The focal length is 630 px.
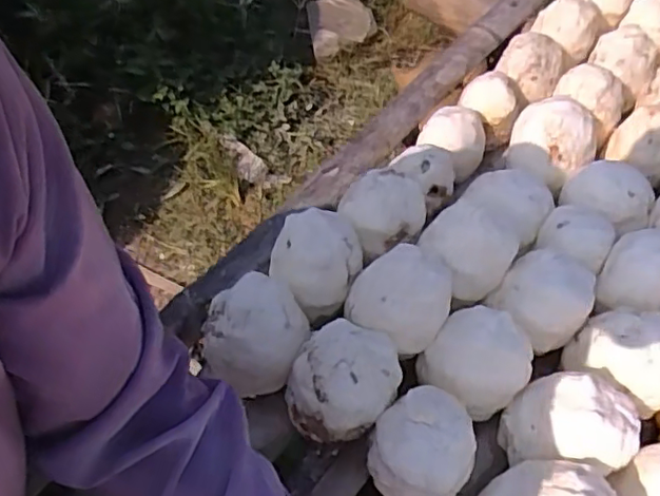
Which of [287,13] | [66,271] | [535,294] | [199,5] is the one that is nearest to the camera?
[66,271]

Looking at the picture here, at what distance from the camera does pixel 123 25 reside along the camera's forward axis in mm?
1490

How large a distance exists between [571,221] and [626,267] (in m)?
0.06

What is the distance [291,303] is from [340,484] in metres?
0.15

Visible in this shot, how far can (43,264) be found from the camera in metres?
0.26

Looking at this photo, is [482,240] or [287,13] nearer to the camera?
[482,240]

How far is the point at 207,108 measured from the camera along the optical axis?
152.6 cm

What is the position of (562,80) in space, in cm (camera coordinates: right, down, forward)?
(24.4, -17.5, 66.0)

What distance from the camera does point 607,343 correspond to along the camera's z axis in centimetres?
48.9

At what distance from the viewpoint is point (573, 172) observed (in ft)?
2.00

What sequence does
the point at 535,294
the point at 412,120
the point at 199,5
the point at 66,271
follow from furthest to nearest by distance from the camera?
1. the point at 199,5
2. the point at 412,120
3. the point at 535,294
4. the point at 66,271

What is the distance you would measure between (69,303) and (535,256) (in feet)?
1.25

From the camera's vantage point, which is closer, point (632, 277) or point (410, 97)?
point (632, 277)

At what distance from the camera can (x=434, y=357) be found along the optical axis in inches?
19.62

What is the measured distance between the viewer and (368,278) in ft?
1.69

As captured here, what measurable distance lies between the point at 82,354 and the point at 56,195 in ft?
0.25

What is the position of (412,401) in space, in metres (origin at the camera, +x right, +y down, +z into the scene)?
(0.059, 0.109, 0.448)

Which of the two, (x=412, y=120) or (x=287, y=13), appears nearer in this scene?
(x=412, y=120)

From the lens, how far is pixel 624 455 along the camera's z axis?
43.7 cm

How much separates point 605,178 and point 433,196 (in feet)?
0.52

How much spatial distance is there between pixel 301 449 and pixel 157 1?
1.31m

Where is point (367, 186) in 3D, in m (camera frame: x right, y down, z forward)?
(0.033, -0.054, 0.549)

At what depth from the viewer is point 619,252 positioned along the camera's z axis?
53.1cm
